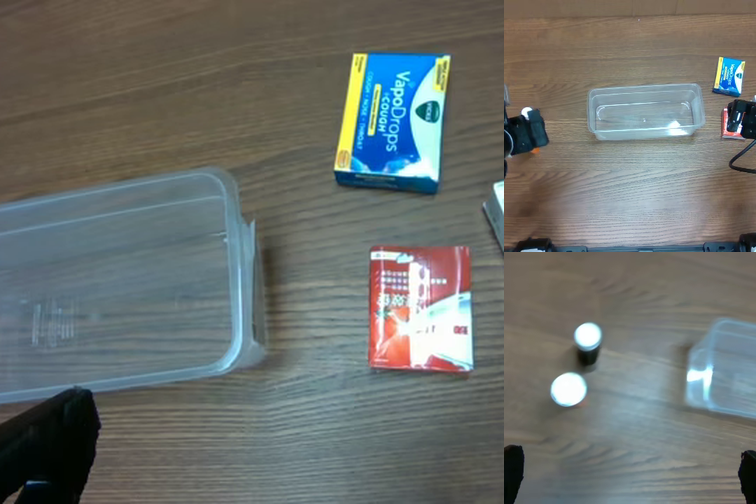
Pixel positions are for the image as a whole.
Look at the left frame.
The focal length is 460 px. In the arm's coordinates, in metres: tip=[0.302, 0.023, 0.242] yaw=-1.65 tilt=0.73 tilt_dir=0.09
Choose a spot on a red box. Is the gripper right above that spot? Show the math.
Red box: pixel (423, 308)
Spot straight below the gripper: (357, 393)
Offset right in the picture ≈ 0.048 m
Offset up in the picture ≈ 0.057 m
Picture right, in the arm's axes = (cos(yaw), sin(yaw)) = (cos(-1.65), sin(-1.65)) = (-0.079, -0.997)
Picture up, in the arm's axes = (-sin(yaw), cos(yaw)) = (0.997, -0.079)
Move = offset right · picture right + offset up · picture up = 0.048 · (-0.079, -0.997) + 0.057 · (0.997, -0.079) = (0.053, -0.052) m
New position = tip + move = (0.302, 0.023) + (0.053, -0.052) = (0.355, -0.029) m
Distance to move = √(0.053² + (-0.052)²) = 0.074 m
Lined up (within 0.02 m)? 0.074 ≥ 0.02, so no
